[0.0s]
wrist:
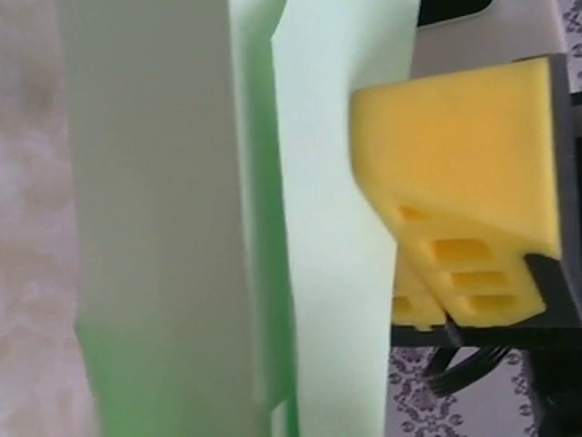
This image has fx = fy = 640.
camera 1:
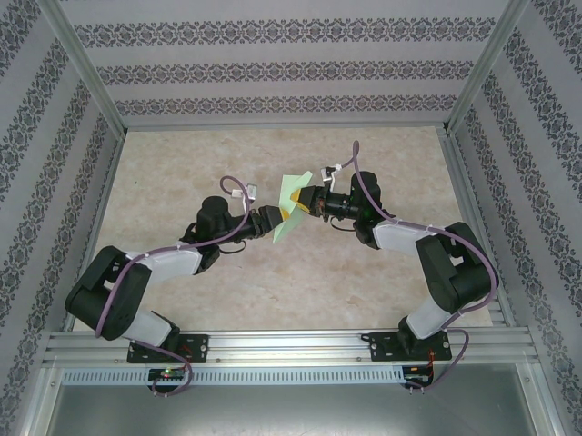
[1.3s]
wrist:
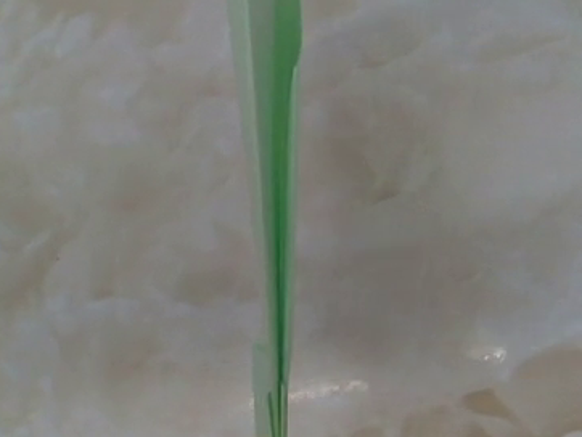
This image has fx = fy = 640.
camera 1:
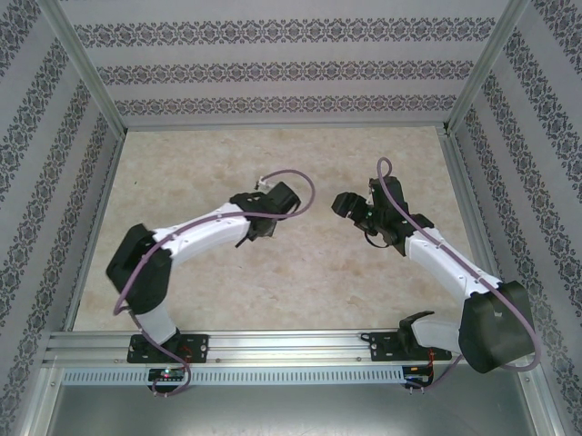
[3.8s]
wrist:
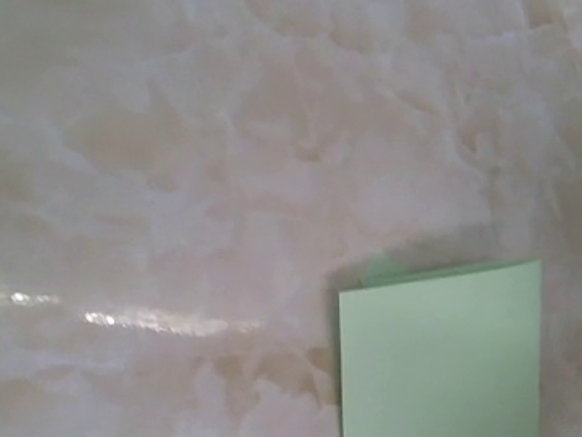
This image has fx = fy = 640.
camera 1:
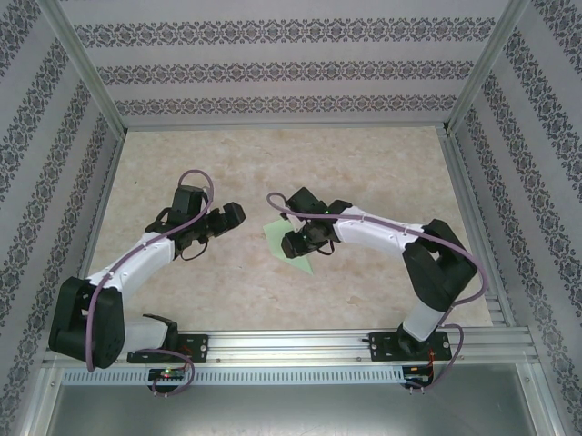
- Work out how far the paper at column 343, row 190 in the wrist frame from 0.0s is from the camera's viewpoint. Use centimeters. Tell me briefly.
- 8.5 centimeters, roughly.
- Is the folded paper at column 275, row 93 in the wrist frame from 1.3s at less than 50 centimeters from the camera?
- yes
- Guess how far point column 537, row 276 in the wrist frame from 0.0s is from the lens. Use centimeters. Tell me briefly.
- Roughly 10.2 centimeters from the viewpoint.
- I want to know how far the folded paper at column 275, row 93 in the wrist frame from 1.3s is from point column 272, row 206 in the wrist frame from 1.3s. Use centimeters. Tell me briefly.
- Straight line: 4.0 centimeters.
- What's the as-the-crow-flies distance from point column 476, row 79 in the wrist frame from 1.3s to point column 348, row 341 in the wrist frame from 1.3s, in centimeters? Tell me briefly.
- 9.0 centimeters
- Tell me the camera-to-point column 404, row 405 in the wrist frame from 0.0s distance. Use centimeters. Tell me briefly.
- About 71.7 centimeters.
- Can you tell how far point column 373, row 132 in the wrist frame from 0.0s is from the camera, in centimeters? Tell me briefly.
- It's roughly 8.5 centimeters from the lens.
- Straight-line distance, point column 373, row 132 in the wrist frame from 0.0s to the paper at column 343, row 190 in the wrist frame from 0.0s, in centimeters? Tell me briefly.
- About 0.9 centimeters apart.
